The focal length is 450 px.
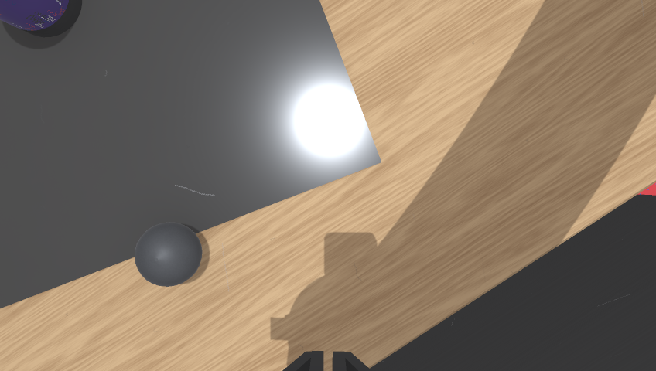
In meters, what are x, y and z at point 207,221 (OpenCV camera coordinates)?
(-0.086, 0.026, 0.324)

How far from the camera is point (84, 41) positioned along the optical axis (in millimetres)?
324

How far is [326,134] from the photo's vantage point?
1.053 ft

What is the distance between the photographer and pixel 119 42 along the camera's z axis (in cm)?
32.3

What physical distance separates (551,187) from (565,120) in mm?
49

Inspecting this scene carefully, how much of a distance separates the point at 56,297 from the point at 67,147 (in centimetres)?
11.0

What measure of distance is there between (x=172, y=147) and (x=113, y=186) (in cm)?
5.1

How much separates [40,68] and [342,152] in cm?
22.5

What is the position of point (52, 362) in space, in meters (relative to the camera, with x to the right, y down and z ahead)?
(-0.201, 0.129, 0.330)

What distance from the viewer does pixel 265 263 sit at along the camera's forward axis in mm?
325

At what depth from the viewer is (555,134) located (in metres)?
0.319

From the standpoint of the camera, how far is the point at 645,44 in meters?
0.317

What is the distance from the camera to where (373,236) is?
323 mm

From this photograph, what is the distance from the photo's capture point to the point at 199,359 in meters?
0.327
